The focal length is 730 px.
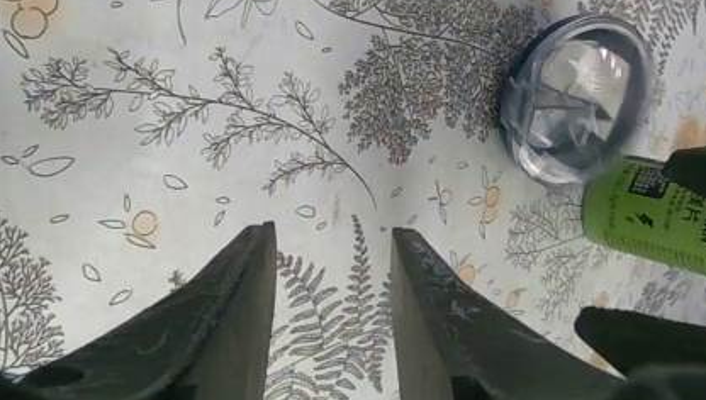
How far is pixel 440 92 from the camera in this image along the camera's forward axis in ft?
0.908

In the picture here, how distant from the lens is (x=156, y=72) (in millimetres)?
195

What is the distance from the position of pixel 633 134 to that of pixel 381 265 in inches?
6.15

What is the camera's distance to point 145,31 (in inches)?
7.45

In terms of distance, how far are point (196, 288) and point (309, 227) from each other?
0.140m

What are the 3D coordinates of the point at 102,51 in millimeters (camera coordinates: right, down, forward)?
(-64, -38, 183)

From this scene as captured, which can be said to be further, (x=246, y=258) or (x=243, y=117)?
(x=243, y=117)

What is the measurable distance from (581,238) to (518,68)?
0.386 feet

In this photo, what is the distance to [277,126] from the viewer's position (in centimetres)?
22.7

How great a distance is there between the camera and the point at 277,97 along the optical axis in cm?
22.5

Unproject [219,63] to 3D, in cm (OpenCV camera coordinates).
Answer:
(-3.8, -3.9, 20.8)

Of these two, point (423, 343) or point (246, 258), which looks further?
point (246, 258)

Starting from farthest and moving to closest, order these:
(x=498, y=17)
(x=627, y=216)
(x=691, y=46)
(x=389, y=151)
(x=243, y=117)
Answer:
(x=691, y=46)
(x=627, y=216)
(x=498, y=17)
(x=389, y=151)
(x=243, y=117)

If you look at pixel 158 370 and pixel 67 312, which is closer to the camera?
pixel 158 370

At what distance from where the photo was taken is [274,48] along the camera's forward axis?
0.219m

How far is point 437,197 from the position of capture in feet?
0.951

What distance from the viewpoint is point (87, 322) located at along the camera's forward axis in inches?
7.80

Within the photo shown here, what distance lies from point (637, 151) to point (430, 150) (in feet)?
0.574

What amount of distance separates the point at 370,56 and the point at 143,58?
0.278 feet

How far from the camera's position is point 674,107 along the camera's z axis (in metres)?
0.424

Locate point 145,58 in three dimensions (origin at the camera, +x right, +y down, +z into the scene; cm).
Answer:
(-5.5, -3.8, 19.1)

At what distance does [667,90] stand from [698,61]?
0.040 meters

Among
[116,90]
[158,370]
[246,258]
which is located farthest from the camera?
[116,90]
